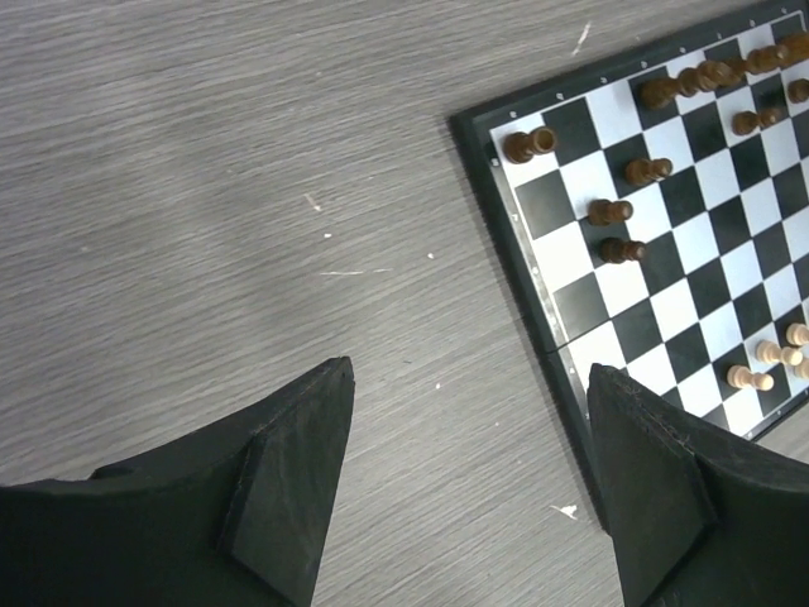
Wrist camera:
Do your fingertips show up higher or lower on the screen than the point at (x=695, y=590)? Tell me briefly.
In the picture, the fingertips appear higher than the point at (x=695, y=590).
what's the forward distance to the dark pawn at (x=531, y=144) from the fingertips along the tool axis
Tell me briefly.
Estimated 153 mm.
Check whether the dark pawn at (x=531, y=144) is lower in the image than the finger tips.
No.
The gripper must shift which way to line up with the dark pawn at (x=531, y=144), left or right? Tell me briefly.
Confirmed: right.
